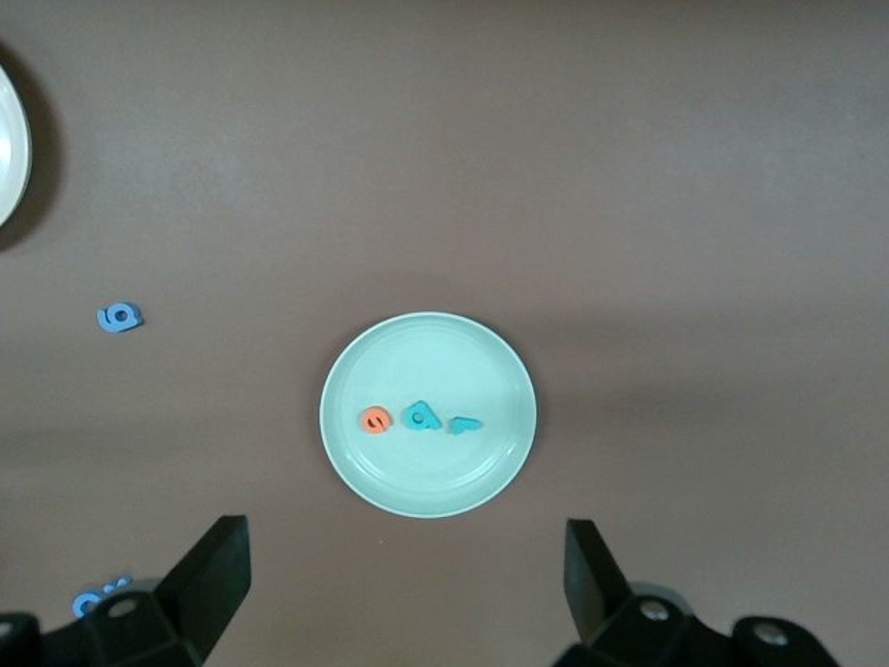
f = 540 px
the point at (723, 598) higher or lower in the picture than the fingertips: lower
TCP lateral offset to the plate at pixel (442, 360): 1 cm to the right
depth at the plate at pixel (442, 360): 50 cm
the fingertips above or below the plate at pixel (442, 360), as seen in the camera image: below
